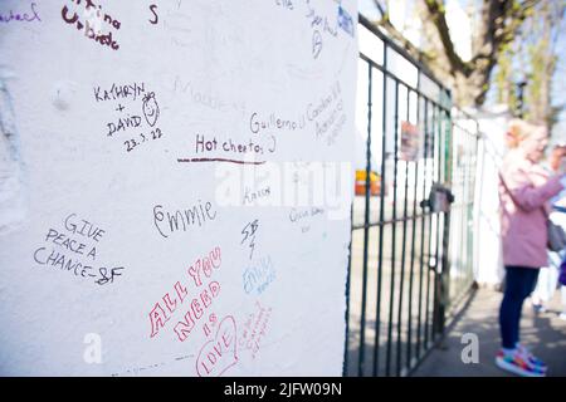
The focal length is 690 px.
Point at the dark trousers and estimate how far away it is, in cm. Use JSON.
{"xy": [515, 302], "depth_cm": 451.2}
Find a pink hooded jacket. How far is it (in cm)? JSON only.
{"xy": [525, 210], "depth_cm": 435.5}
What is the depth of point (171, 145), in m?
2.501
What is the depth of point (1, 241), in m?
2.233
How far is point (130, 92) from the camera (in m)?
2.402
